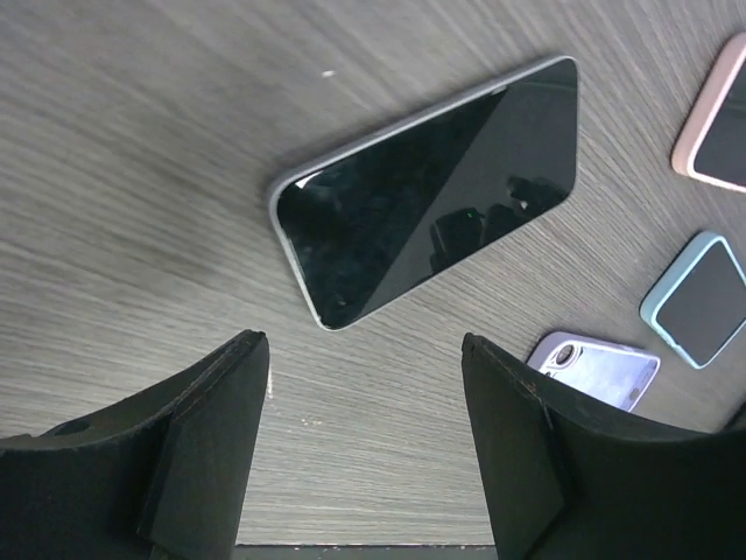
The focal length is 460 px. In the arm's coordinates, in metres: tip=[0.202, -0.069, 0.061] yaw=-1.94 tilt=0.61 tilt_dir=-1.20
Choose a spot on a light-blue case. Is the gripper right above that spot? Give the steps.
Light-blue case: at (705, 239)
Going straight down, the gripper lands at: (320, 289)
Error right in the picture ≈ 0.280 m
Error up in the picture ≈ -0.030 m, ignoring height (the point only appears above the landing spot because of the viewpoint)
Picture right, in the arm's axes = (cos(yaw), sin(yaw)) = (cos(-1.94), sin(-1.94)) = (-0.361, -0.933)
Picture up, in the arm's axes = (-sin(yaw), cos(yaw)) = (0.933, -0.361)
Move = error right × picture right + error up × picture up = 0.280 × (-0.361, -0.933) + (-0.030) × (0.933, -0.361) = (-0.129, -0.250) m
Target = tip + move = (0.202, -0.069) + (-0.129, -0.250) = (0.073, -0.319) m
Distance to move = √((-0.129)² + (-0.250)²) = 0.281 m
Lined up (within 0.02 m)? 0.281 ≥ 0.02, so no
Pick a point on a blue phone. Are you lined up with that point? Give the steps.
Blue phone: at (695, 303)
Going straight down, the gripper lands at: (320, 289)
Error right in the picture ≈ 0.293 m
Error up in the picture ≈ -0.084 m
Picture right, in the arm's axes = (cos(yaw), sin(yaw)) = (cos(-1.94), sin(-1.94)) = (-0.361, -0.933)
Picture up, in the arm's axes = (-sin(yaw), cos(yaw)) = (0.933, -0.361)
Move = error right × picture right + error up × picture up = 0.293 × (-0.361, -0.933) + (-0.084) × (0.933, -0.361) = (-0.184, -0.243) m
Target = tip + move = (0.202, -0.069) + (-0.184, -0.243) = (0.018, -0.312) m
Distance to move = √((-0.184)² + (-0.243)²) = 0.305 m
Lined up (within 0.02 m)? 0.305 ≥ 0.02, so no
